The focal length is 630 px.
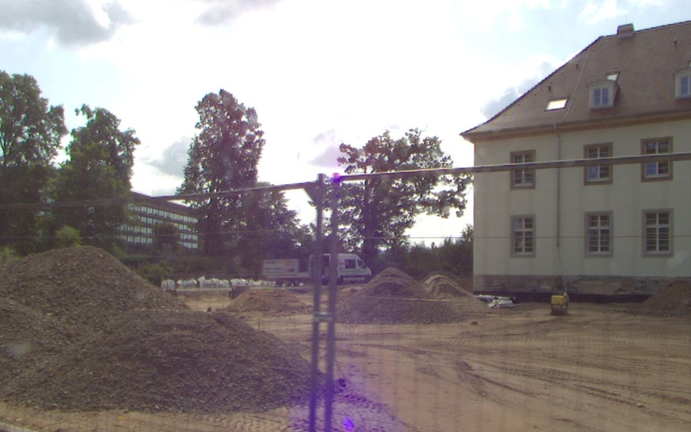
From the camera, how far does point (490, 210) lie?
128 ft

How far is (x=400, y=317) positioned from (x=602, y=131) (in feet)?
65.4

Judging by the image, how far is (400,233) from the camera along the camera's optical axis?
73.9 m

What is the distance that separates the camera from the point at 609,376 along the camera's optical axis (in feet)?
37.6

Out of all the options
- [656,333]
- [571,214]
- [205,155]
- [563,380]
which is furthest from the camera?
[205,155]

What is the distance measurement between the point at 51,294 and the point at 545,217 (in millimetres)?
30746

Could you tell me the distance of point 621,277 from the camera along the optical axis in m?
34.8

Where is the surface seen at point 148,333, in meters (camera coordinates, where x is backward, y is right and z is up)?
(-9.16, -2.92, -1.67)

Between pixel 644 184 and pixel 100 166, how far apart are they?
2417 inches

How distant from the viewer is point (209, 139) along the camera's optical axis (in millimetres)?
74397

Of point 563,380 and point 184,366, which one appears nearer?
point 184,366

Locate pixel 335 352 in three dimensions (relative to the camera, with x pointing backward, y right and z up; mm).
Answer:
(-14682, -237, -3104)

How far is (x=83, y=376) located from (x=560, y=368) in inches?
341

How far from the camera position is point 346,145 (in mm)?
79761

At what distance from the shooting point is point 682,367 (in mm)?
12607

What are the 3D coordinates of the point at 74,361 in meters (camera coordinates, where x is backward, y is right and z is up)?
(-8.90, -3.91, -2.03)

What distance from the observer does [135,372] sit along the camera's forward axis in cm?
859

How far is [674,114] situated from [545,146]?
6.85m

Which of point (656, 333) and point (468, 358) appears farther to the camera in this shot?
point (656, 333)

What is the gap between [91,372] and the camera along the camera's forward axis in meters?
8.57

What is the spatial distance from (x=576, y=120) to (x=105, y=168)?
189ft

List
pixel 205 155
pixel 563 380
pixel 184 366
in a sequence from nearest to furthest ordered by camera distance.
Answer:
pixel 184 366 → pixel 563 380 → pixel 205 155
